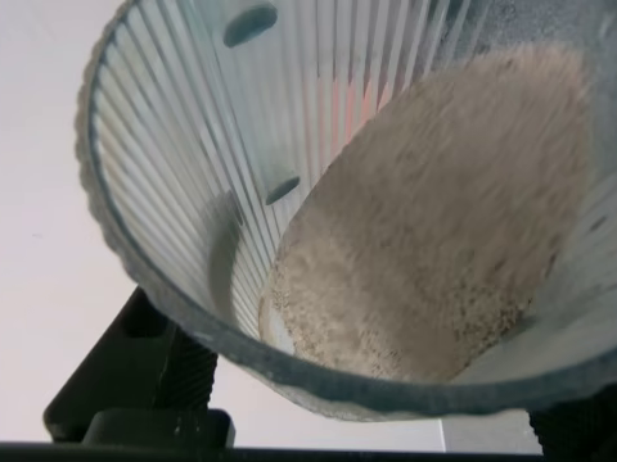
Prompt: Could you tell me how far apart the spot at pixel (x=70, y=402) and the spot at pixel (x=18, y=144) really are? Reply in plain English.
Response: roughly 407 mm

Prompt: Say whether the spot at pixel (x=118, y=333) sits closer to the lens than the spot at pixel (x=26, y=104) does. Answer yes or no.
Response: yes

Prompt: Judging from the image, how far is the spot at pixel (x=26, y=104) from the spot at pixel (x=3, y=68)? Reply in plain English.
Response: They're about 38 mm apart.

Prompt: distance camera the spot at pixel (x=3, y=68)
Reply in plain English.
Response: Around 385 mm.

Prompt: Distance, the spot at pixel (x=94, y=374) to the spot at pixel (x=52, y=286)? Reply in plain English.
Response: The distance is about 386 mm.

Prompt: depth check: the spot at pixel (x=70, y=402) vs the spot at pixel (x=18, y=144), which is farther
Reply in plain English.
Response: I'd go with the spot at pixel (x=18, y=144).

Prompt: Figure out whether the spot at pixel (x=94, y=374) or the spot at pixel (x=52, y=286) is nearer the camera. Reply in plain English.
Response: The nearer one is the spot at pixel (x=94, y=374).

